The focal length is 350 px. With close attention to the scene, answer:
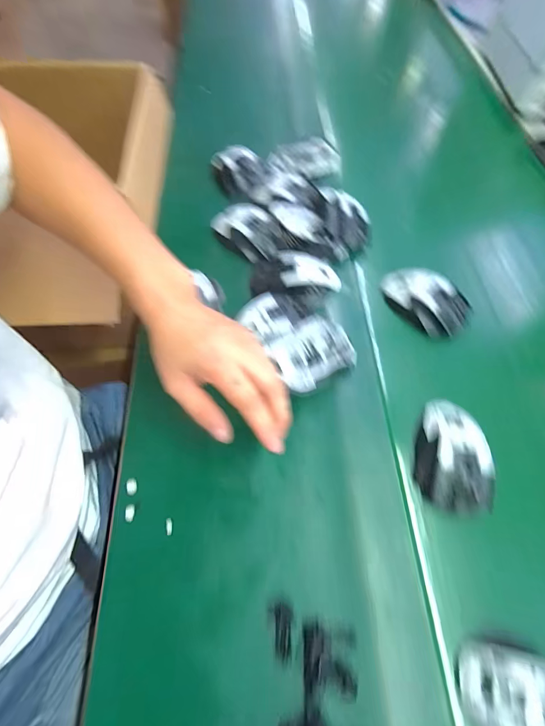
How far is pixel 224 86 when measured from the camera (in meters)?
1.092

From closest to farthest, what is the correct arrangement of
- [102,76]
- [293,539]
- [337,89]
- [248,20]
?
[293,539] < [102,76] < [248,20] < [337,89]

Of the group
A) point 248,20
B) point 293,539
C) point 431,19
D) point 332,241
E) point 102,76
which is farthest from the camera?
point 431,19

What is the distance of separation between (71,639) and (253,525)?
239 millimetres

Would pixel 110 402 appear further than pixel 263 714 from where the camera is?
Yes

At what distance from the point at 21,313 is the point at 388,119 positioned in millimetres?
1358

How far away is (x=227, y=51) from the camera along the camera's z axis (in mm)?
1010

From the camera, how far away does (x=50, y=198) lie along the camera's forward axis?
1.030ft

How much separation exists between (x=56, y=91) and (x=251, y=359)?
2.250 feet

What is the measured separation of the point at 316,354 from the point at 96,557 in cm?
34.3

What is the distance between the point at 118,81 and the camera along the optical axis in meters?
0.610

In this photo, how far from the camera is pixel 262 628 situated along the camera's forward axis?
31.6 cm

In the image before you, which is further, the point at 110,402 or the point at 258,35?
the point at 258,35

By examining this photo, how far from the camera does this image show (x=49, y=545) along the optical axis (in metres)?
0.341

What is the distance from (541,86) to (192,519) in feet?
2.990

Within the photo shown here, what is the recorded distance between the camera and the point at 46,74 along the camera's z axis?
0.620m

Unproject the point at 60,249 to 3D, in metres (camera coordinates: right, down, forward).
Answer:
(-0.268, -0.143, 0.448)

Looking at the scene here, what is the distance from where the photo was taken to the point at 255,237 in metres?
0.509

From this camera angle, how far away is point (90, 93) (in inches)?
24.79

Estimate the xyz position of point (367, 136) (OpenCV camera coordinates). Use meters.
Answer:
(0.364, -0.869, 1.361)

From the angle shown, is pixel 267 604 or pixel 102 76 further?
pixel 102 76

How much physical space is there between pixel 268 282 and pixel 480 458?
31.7 cm

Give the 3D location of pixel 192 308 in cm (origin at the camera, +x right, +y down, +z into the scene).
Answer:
(-7.4, -5.1, 32.8)
